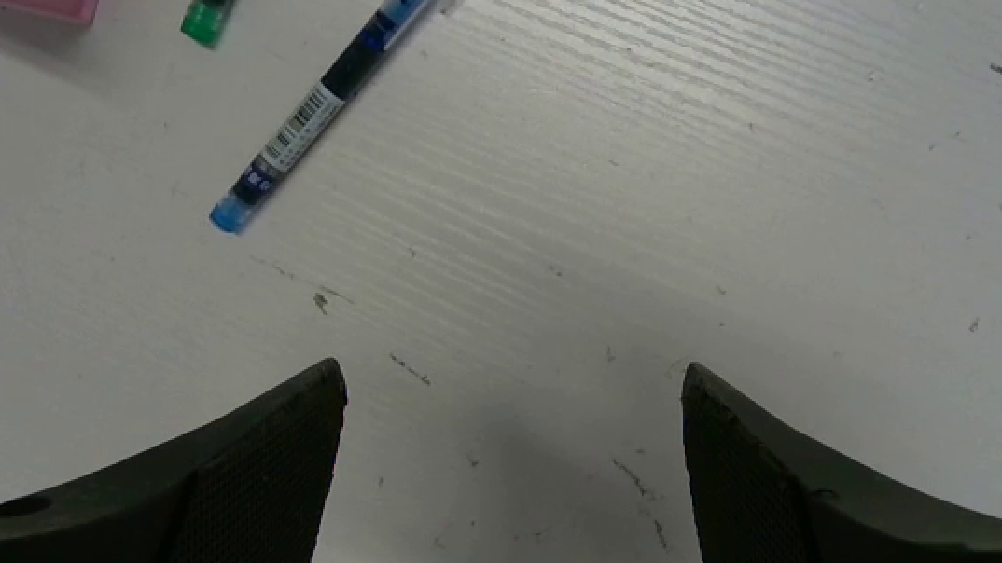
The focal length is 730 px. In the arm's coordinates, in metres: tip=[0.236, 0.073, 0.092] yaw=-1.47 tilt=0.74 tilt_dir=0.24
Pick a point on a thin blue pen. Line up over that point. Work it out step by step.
Thin blue pen: at (346, 71)
Where the gripper would land: (553, 309)
Offset right in the picture ≈ -0.062 m
Offset up in the picture ≈ 0.072 m
Picture right, in the arm's axes = (cos(yaw), sin(yaw)) = (cos(-1.47), sin(-1.47)) = (0.101, -0.995)
Picture up, in the arm's axes = (-sin(yaw), cos(yaw)) = (0.995, 0.101)
Move = offset right × picture right + offset up × picture up = -0.062 × (0.101, -0.995) + 0.072 × (0.995, 0.101) = (0.065, 0.069) m
Target = tip + move = (0.236, 0.073) + (0.065, 0.069) = (0.301, 0.142) m
Distance to move = √(0.065² + 0.069²) = 0.095 m
Already lined up (within 0.02 m)? 0.095 ≥ 0.02, so no
